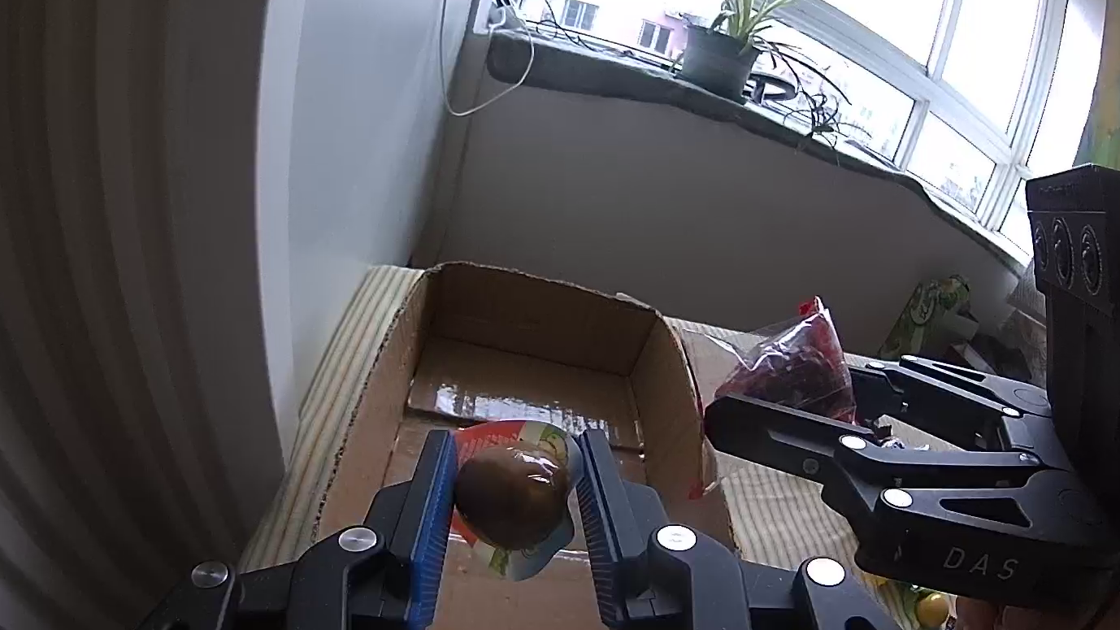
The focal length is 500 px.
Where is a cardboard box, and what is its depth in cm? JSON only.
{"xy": [478, 345], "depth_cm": 36.1}
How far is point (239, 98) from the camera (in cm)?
13.4
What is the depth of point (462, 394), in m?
0.32
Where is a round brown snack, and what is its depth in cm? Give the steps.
Pixel: (510, 492)
Opposite edges: (468, 459), (555, 528)
Apparent size = sqrt((555 - 468)**2 + (528 - 459)**2) = 111 px
True size ~ 2.5 cm
Depth = focal length * true size / apparent size = 500 * 2.5 / 111 = 11.3 cm
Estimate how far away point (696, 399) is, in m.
0.27
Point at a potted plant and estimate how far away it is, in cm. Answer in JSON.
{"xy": [722, 51], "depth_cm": 74.0}
